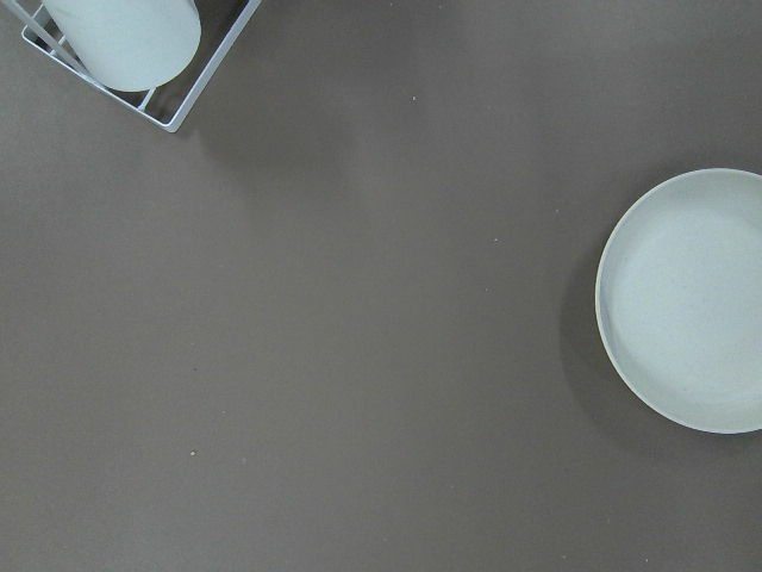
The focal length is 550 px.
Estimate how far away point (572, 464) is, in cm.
42.6
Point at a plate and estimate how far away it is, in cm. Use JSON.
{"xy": [679, 283], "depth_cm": 43.8}
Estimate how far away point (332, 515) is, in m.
0.414
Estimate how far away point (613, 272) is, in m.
0.431
